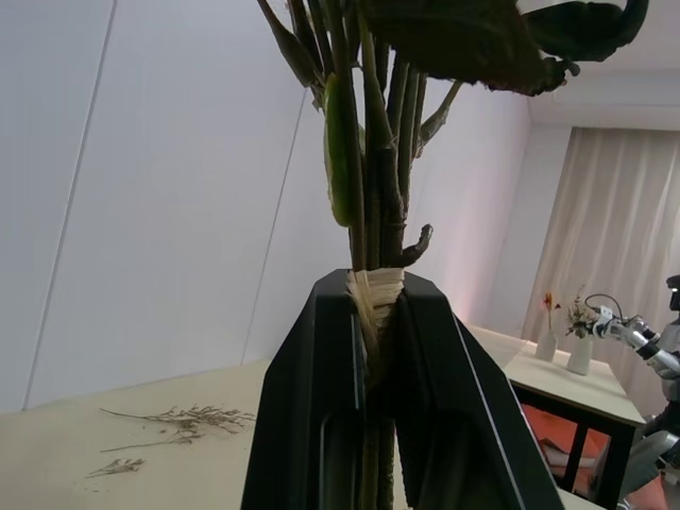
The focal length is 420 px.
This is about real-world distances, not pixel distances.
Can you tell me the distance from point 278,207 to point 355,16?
698mm

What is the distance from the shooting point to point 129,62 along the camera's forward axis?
19.64 inches

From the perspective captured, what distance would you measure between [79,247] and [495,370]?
559 millimetres

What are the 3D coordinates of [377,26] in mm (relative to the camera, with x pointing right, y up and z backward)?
(7, 43, -79)

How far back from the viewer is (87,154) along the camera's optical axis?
48.7 centimetres

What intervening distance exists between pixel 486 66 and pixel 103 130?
0.534m

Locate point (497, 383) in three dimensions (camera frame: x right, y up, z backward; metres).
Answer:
(0.024, -0.019, -0.063)

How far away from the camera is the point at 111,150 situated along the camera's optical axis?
50.6cm

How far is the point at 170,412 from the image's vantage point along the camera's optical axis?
52.1cm

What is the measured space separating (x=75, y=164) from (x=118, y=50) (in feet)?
0.468

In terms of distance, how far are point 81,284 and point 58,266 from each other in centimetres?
3.6

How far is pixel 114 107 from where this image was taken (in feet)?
1.634

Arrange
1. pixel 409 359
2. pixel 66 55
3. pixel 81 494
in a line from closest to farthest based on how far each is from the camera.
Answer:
pixel 409 359, pixel 81 494, pixel 66 55

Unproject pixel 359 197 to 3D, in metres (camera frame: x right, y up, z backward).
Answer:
(0.004, 0.012, -0.083)

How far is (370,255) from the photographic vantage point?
0.085 meters

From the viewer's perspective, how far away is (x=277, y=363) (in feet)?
0.217

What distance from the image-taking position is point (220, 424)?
20.87 inches

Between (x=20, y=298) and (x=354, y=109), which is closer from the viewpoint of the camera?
(x=354, y=109)

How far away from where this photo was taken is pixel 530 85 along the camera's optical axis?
0.072 m

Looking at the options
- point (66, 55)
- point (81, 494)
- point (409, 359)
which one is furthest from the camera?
point (66, 55)

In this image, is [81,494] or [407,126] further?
[81,494]

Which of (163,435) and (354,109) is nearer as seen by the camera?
(354,109)

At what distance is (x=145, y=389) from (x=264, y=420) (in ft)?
1.900
